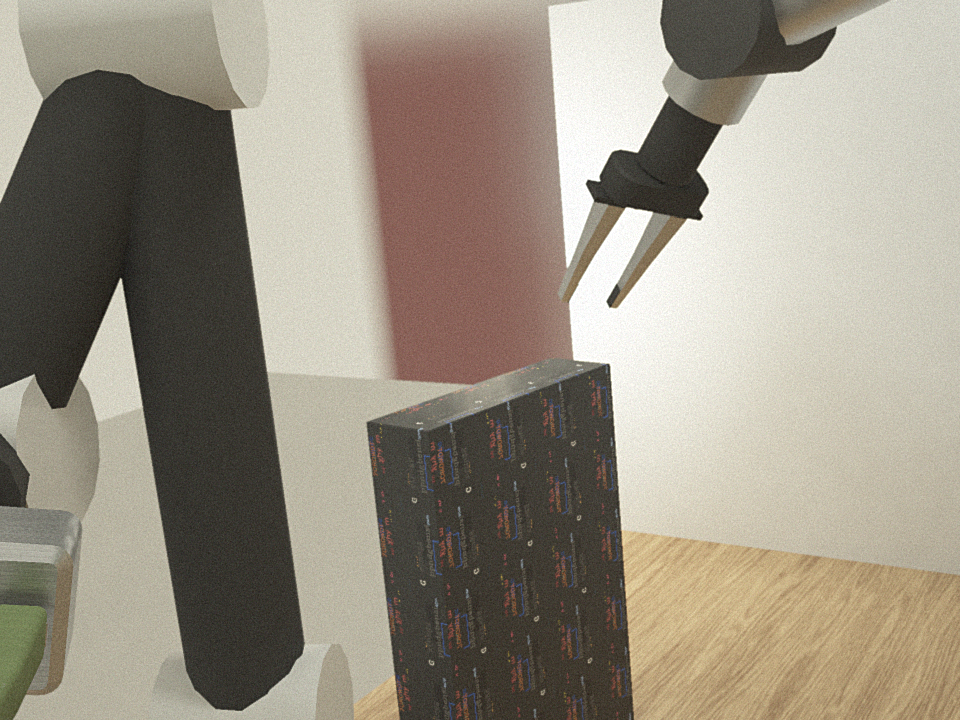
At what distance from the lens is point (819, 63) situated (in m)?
1.113

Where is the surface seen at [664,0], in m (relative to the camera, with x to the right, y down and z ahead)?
(0.128, -0.249, 0.814)

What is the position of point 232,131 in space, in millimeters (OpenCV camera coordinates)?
(-118, -109, 560)

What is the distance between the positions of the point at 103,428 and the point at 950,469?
17.480 ft

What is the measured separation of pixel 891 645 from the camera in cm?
102.2

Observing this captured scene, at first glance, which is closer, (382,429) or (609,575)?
(382,429)

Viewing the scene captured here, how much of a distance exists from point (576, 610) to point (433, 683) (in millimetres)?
133

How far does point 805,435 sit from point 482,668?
0.557 m

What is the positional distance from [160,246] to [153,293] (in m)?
0.023

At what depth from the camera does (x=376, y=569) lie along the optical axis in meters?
3.745

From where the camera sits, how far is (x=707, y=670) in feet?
3.304

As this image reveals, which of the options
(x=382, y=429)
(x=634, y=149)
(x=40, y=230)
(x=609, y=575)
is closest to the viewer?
(x=40, y=230)

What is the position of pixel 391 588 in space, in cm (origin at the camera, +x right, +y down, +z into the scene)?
(-5.8, 15.1, 77.5)

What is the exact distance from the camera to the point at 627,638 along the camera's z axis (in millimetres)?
903

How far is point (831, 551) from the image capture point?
3.994ft

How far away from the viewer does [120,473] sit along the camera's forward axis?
200.13 inches

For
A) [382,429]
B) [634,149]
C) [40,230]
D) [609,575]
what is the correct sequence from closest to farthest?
[40,230] < [382,429] < [609,575] < [634,149]

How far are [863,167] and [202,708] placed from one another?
0.807m

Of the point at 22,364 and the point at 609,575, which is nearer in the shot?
the point at 22,364

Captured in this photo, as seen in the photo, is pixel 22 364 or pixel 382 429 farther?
pixel 382 429

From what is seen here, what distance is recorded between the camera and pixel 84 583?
385.0cm

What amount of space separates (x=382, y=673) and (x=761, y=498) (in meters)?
1.993

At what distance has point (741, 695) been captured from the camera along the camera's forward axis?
37.83 inches
